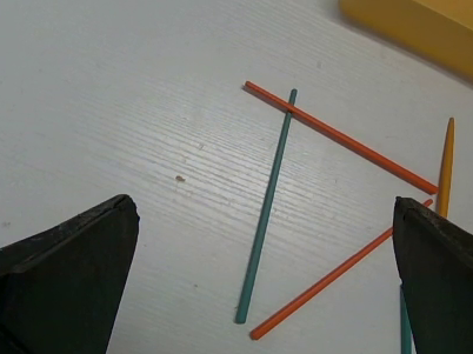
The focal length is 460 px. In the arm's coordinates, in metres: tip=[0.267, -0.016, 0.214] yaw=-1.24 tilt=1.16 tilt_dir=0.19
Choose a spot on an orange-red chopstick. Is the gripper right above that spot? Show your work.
Orange-red chopstick: pixel (281, 104)
Going straight down, the gripper lands at: (189, 243)
Gap right in the picture ~ 0.067 m
Gap up in the picture ~ 0.112 m
Picture right, in the arm's axes = (cos(yaw), sin(yaw)) = (cos(-1.24), sin(-1.24)) = (0.325, -0.946)
Picture up, in the arm's axes = (-sin(yaw), cos(yaw)) = (0.946, 0.325)
Move = gap right * picture right + gap up * picture up = 0.067 * (0.325, -0.946) + 0.112 * (0.946, 0.325) = (0.128, -0.027) m
Target = tip + move = (0.267, -0.016) + (0.128, -0.027) = (0.395, -0.043) m
Distance to move = sqrt(0.128**2 + (-0.027)**2) = 0.131 m
Lined up (within 0.02 m)? 0.131 >= 0.02, so no
